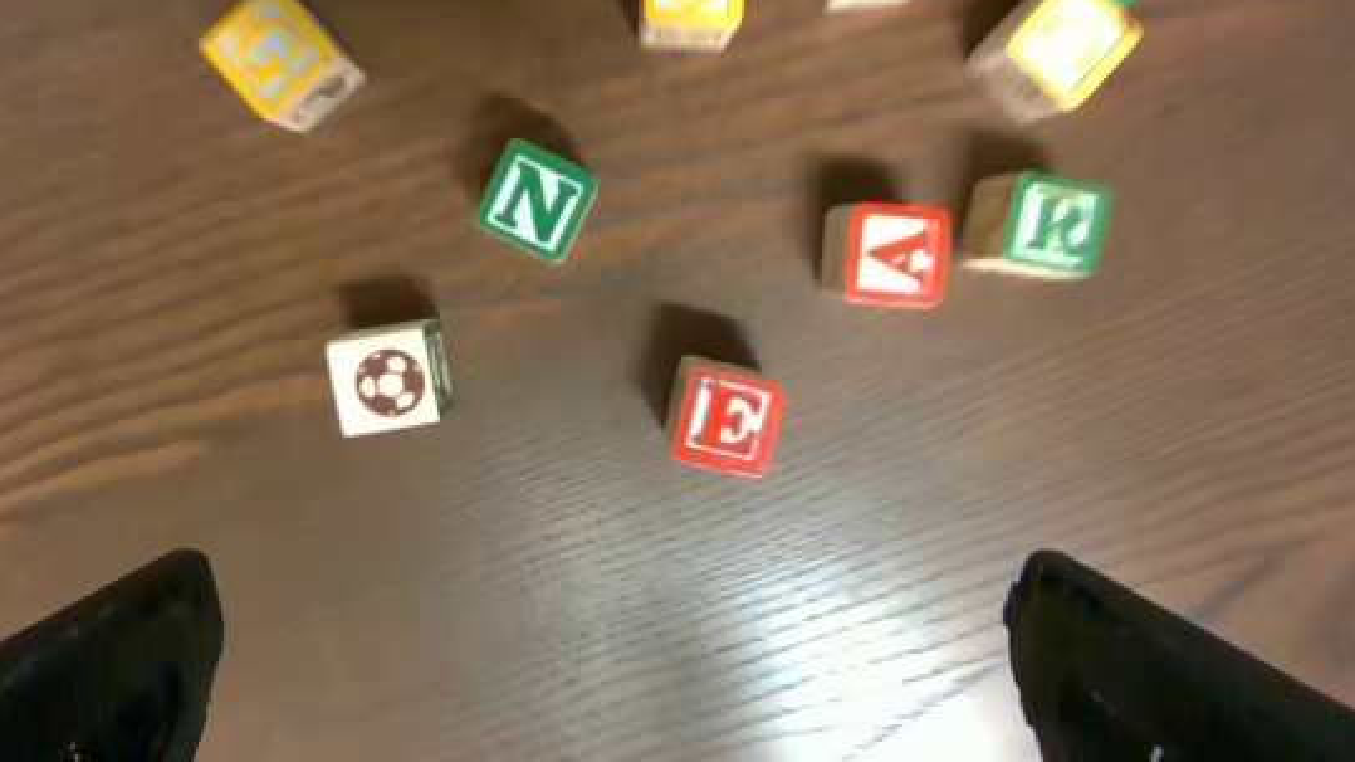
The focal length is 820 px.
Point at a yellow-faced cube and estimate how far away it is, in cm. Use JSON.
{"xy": [1062, 44], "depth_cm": 24.5}
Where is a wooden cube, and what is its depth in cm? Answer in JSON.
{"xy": [275, 54], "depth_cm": 24.1}
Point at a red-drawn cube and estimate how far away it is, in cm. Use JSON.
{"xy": [727, 413], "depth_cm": 25.4}
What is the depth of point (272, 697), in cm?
28.8
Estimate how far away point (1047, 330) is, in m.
0.28
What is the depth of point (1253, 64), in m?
0.28
